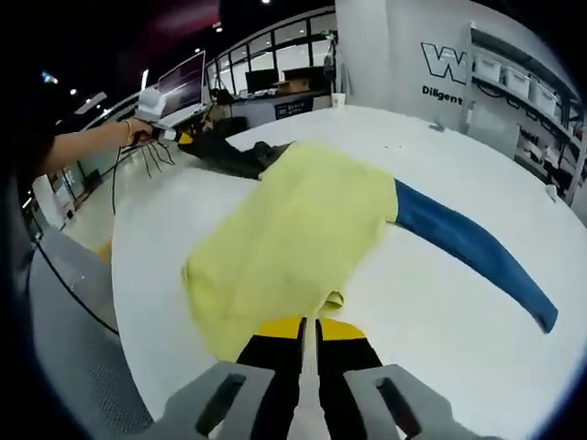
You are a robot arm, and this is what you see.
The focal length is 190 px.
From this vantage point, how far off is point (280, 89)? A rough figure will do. 186 cm
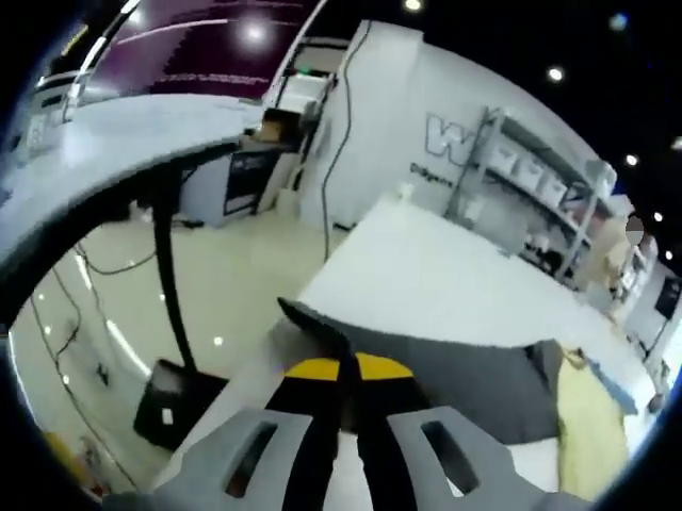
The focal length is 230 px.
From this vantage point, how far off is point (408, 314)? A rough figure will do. 19 cm
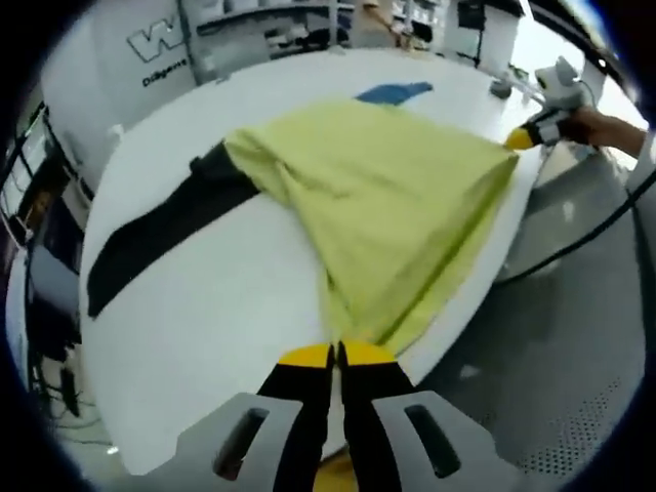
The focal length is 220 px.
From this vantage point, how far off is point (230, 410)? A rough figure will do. 5 cm
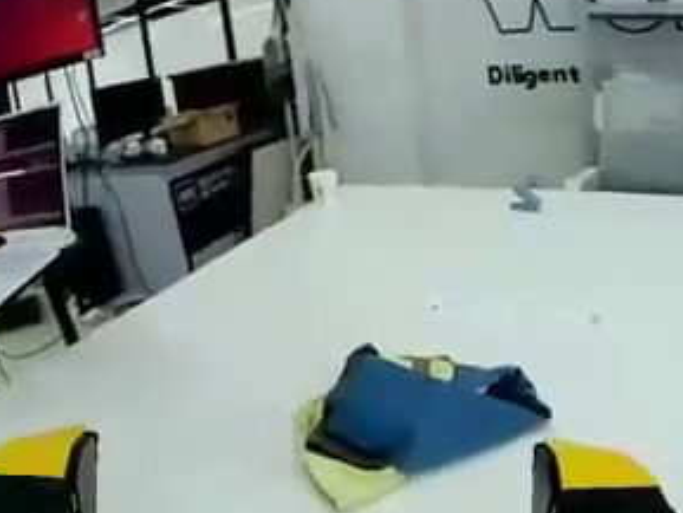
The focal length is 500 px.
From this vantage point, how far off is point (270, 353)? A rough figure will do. 65 cm
